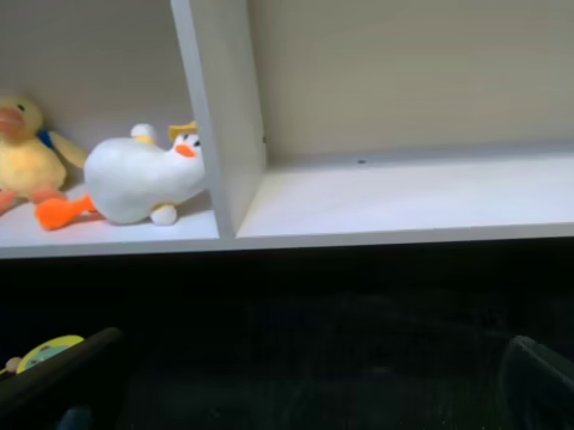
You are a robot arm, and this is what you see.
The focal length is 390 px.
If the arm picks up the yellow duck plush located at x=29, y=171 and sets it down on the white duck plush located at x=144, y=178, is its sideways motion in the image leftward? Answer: no
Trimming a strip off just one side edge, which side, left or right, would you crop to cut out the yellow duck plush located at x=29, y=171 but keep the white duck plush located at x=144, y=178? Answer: left
